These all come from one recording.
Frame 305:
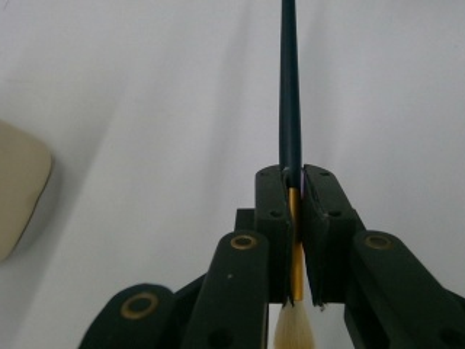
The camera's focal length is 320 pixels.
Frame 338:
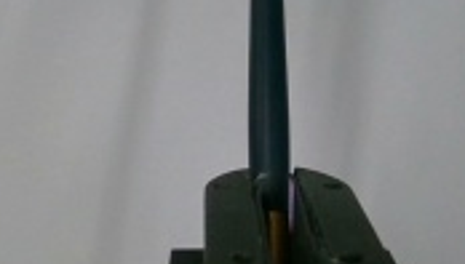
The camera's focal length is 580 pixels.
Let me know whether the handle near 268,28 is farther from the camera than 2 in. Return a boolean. true
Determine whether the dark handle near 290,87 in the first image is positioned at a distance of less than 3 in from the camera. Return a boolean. false
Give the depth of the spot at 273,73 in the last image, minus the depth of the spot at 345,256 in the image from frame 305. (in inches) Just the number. 1.1
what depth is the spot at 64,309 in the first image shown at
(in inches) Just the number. 7.1
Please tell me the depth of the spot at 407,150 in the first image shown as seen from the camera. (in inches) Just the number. 6.3
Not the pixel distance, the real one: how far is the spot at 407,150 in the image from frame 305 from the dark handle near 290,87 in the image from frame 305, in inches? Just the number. 3.8
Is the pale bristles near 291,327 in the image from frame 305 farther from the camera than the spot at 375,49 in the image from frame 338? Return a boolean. false
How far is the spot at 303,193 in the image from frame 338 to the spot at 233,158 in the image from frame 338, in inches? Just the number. 4.4
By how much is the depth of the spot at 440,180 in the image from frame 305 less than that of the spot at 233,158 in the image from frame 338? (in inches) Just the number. 2.0
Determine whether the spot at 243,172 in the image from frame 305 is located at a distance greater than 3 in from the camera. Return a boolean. true
